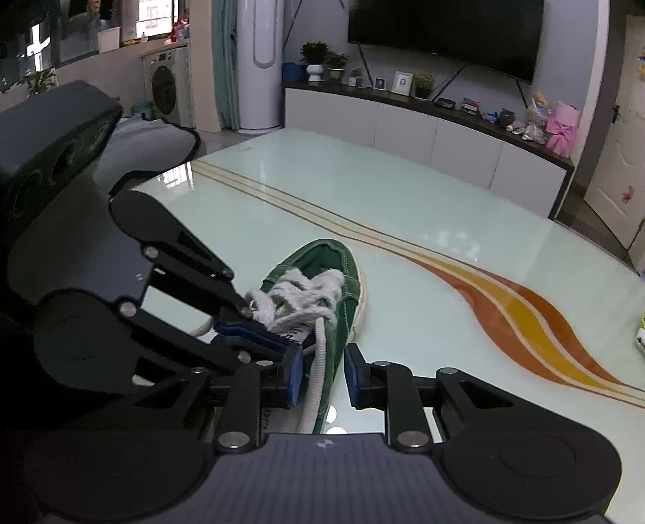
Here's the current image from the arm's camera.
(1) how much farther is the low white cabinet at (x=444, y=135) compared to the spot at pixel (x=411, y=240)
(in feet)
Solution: 3.9 ft
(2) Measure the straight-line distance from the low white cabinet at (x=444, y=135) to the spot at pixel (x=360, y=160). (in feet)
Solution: 4.2 ft
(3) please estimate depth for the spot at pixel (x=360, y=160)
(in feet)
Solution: 2.1 ft
